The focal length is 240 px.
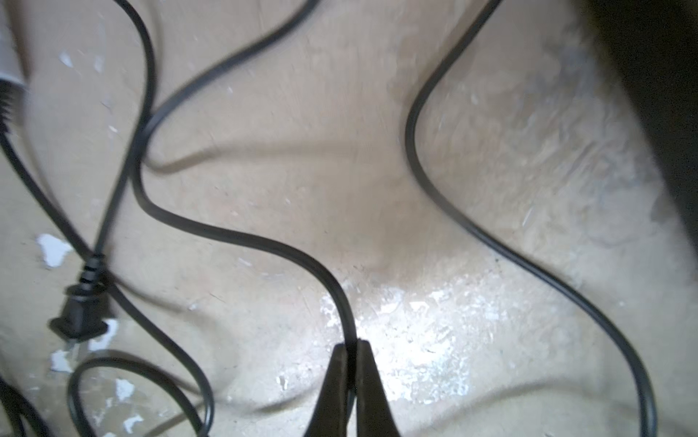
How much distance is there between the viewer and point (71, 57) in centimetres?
14.8

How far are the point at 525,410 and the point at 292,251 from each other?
0.511 ft

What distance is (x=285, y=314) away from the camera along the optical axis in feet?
0.483

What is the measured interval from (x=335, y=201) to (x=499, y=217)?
88 mm

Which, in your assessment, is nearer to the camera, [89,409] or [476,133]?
[476,133]

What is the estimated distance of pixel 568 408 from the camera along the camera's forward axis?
0.444 feet

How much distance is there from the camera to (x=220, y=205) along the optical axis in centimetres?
14.6

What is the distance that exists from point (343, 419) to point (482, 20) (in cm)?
16.7

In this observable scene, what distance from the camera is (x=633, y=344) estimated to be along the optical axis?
0.424 feet

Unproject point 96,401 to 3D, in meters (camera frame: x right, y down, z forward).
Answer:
(-0.171, 0.117, 0.167)

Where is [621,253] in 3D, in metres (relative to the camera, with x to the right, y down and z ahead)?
(0.141, 0.017, 0.126)

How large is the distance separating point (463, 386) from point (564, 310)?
2.63 inches

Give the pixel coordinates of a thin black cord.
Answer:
[264, 245]

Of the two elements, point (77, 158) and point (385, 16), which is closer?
point (385, 16)

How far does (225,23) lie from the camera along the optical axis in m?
0.137

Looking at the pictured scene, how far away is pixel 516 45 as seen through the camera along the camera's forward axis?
0.402 ft

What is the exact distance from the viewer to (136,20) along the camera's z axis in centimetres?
13.7
